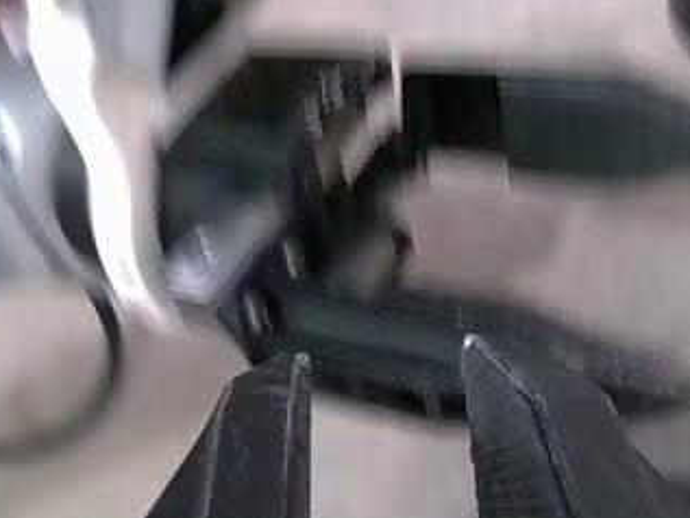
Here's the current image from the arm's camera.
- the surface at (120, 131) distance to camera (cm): 14.3
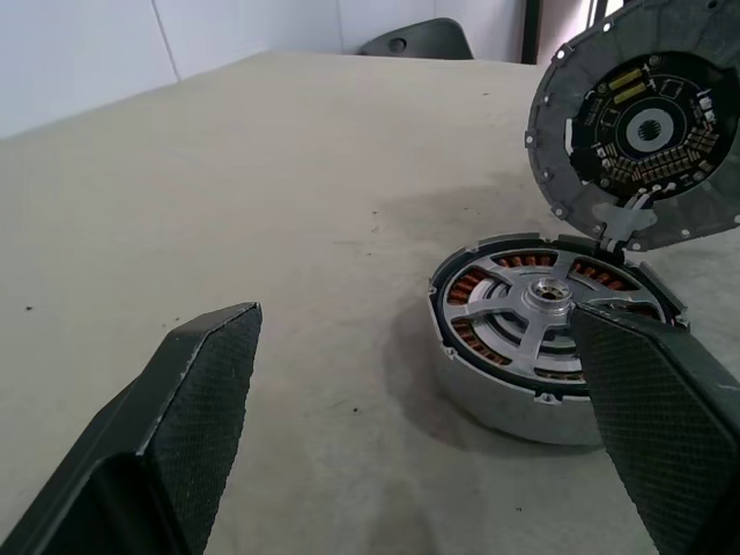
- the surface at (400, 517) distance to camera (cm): 13.5
